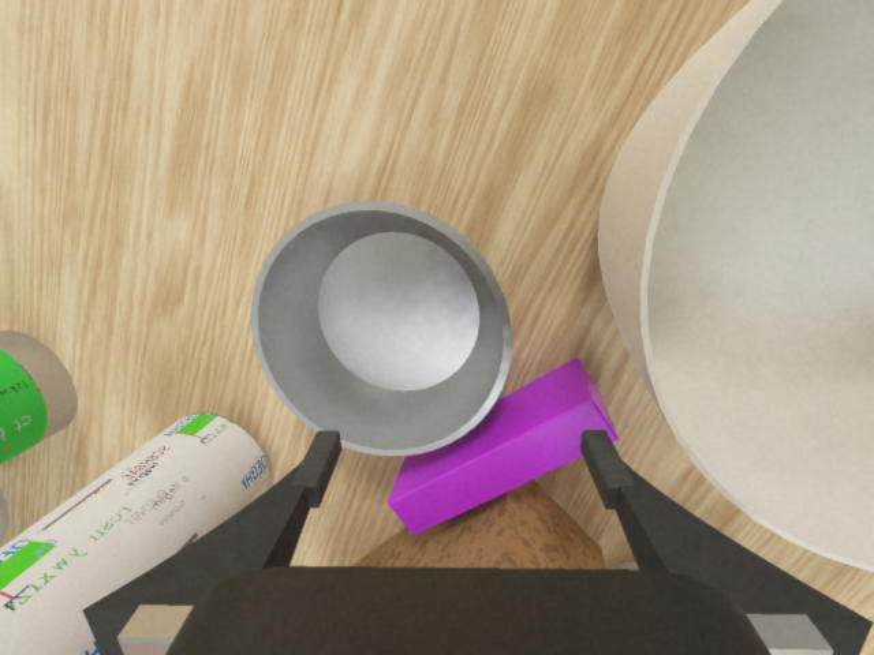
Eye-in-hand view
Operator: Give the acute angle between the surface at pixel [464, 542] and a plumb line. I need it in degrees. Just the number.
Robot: 0
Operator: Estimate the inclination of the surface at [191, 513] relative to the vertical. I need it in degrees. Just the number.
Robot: 0
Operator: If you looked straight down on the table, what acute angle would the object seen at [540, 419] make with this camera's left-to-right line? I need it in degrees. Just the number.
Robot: 36
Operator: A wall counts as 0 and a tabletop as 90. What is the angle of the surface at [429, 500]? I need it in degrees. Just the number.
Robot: 90
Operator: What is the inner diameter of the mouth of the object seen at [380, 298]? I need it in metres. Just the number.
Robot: 0.08
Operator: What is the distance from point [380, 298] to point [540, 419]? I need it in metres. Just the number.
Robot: 0.07
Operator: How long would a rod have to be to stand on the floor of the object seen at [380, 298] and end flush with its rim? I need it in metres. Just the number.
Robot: 0.03
